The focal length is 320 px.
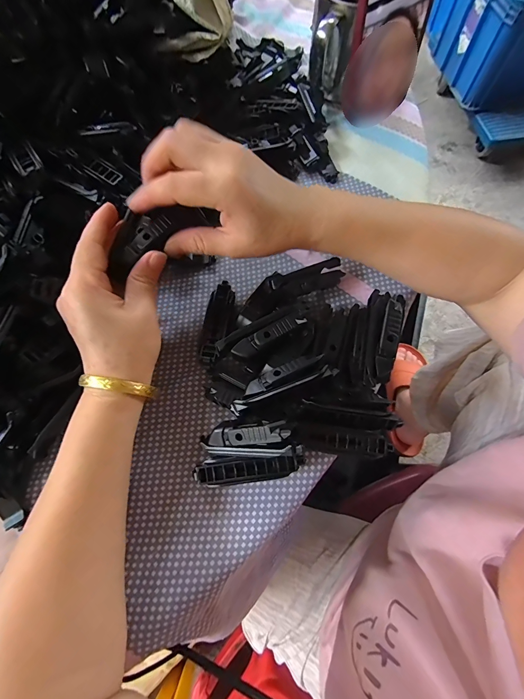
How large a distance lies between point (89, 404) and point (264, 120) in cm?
33.4

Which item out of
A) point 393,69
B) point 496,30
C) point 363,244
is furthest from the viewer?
point 496,30

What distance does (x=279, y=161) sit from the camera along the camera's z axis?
0.326 m

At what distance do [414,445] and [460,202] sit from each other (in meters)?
1.212

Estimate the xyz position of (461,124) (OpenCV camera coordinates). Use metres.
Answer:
(0.903, -1.018, 1.445)

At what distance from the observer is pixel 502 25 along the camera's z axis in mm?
1080

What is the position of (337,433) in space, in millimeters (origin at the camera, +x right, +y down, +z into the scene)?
(57, 63, 238)

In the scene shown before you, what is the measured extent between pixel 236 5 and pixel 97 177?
376 mm

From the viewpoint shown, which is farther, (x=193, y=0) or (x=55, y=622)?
(x=193, y=0)

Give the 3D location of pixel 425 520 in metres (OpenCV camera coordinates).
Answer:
(0.141, 0.148, 0.275)

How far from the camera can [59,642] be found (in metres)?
0.166

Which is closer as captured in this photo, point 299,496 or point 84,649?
point 84,649

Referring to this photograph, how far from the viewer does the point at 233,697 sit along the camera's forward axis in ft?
2.210

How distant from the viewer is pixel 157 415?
26.5 centimetres

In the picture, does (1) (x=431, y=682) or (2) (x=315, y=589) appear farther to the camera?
(2) (x=315, y=589)

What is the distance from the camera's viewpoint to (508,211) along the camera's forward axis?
133.9 cm

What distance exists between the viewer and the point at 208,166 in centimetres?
20.5

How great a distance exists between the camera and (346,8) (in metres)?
0.303

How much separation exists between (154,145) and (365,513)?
22.63 inches

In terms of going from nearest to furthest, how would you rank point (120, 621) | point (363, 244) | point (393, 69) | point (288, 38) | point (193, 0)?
point (120, 621) < point (363, 244) < point (193, 0) < point (393, 69) < point (288, 38)

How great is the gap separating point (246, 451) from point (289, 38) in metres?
0.526

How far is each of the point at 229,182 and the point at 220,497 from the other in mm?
225

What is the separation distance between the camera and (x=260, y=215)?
217 mm
